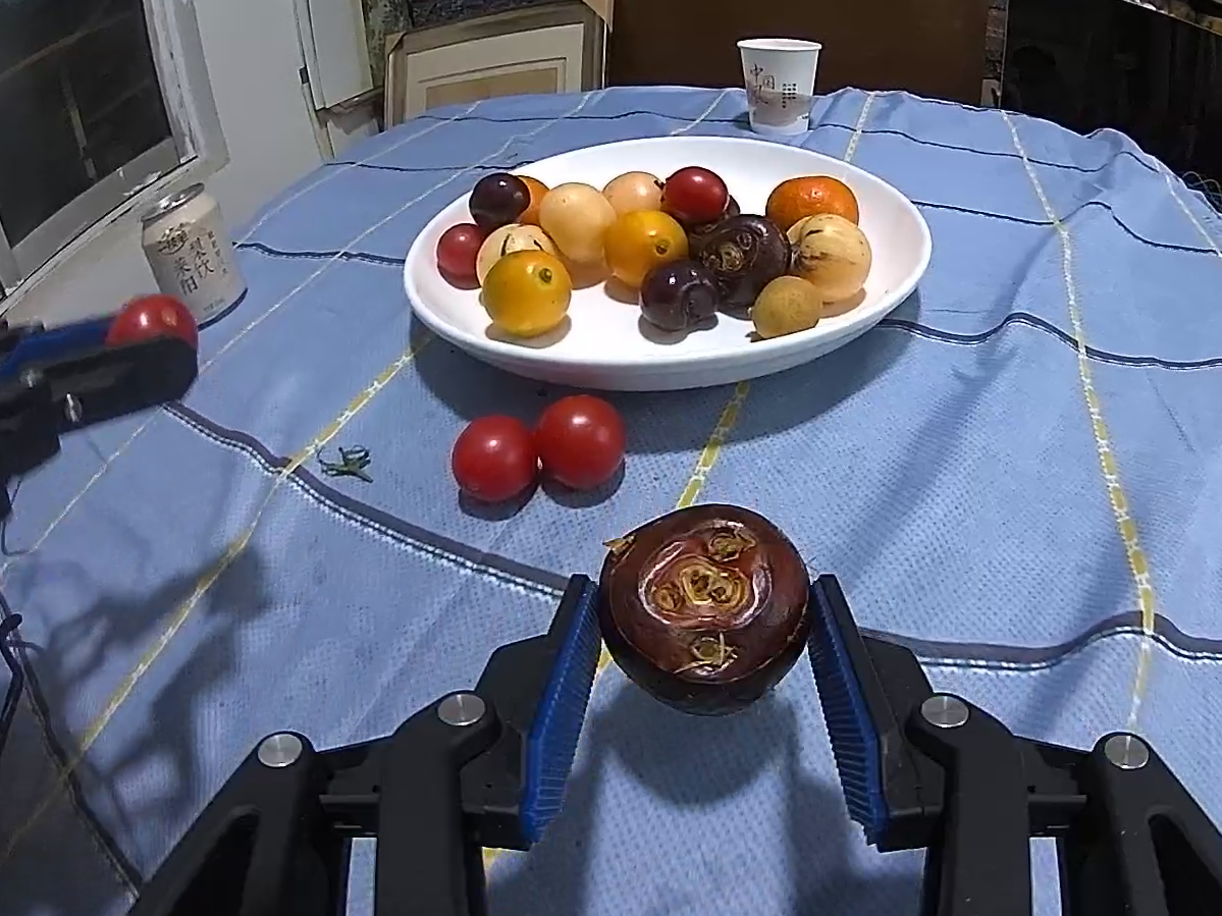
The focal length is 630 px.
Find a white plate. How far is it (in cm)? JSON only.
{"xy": [637, 358], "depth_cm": 20.3}
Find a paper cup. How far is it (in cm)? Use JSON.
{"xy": [779, 67], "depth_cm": 46.7}
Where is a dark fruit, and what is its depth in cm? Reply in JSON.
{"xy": [704, 620], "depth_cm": 10.9}
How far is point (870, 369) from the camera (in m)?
0.255
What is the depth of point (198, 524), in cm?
20.1
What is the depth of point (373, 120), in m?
1.414
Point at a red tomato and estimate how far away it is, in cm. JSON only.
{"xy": [580, 431], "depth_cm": 20.1}
